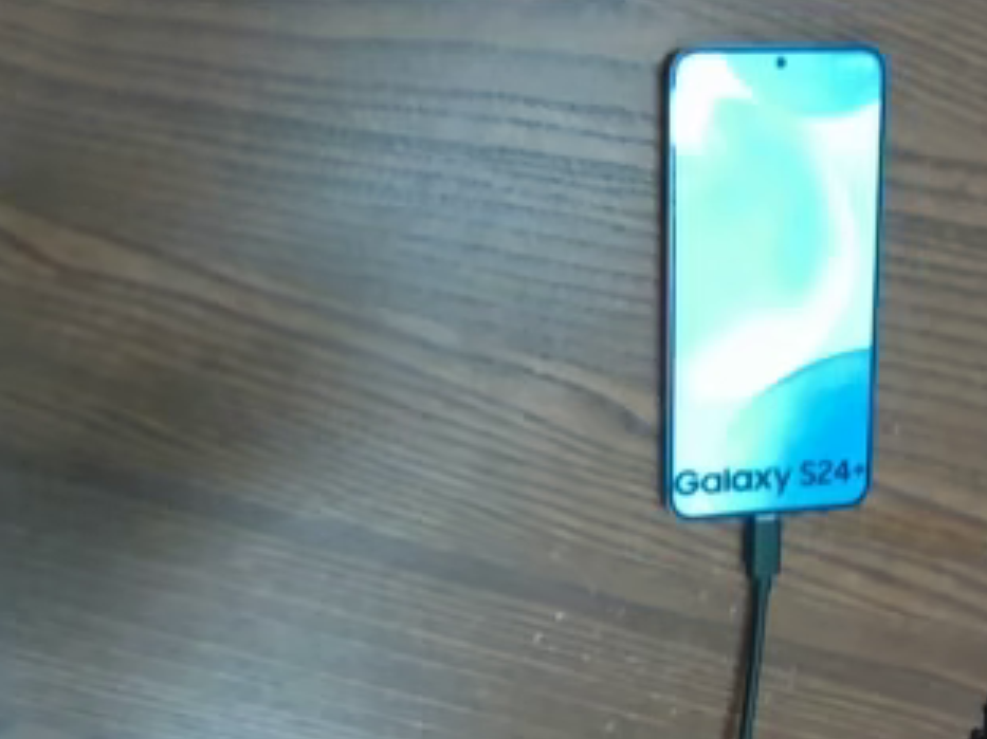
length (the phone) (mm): 155
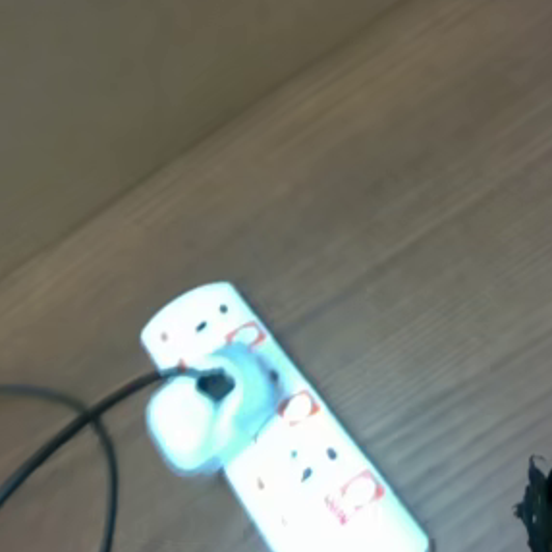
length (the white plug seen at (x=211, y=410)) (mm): 71
